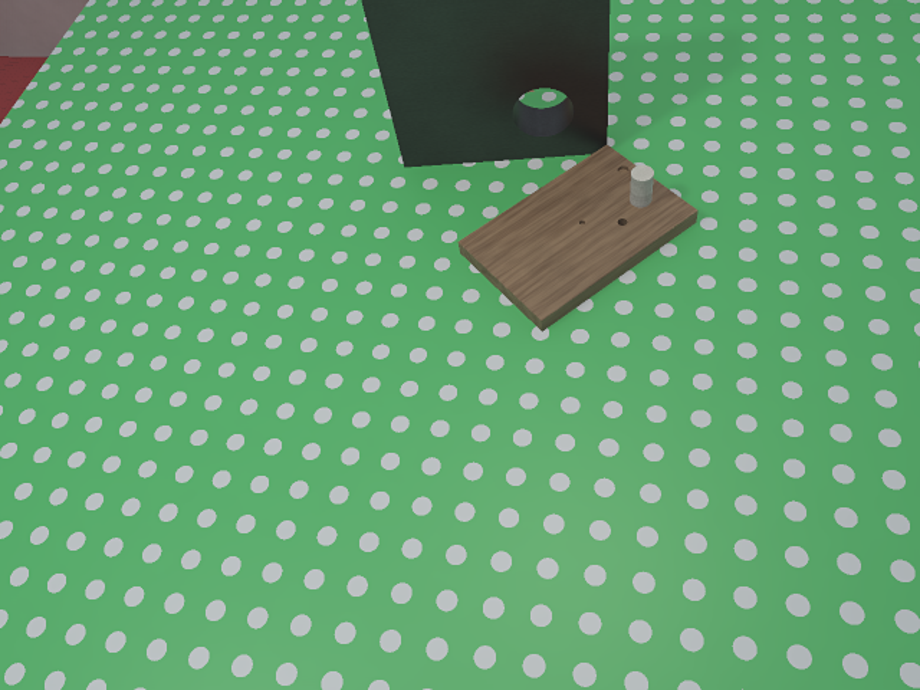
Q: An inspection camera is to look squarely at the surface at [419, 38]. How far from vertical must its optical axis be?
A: 90°
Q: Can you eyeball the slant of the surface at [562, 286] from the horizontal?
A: 0°
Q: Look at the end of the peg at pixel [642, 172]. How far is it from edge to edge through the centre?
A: 1.7 centimeters
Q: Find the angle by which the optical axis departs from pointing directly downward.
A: 35°
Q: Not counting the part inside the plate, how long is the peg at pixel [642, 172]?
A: 2.9 centimeters
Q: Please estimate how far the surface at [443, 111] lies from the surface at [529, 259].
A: 15.0 centimeters
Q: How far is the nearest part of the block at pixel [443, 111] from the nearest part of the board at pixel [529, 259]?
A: 0.4 centimeters
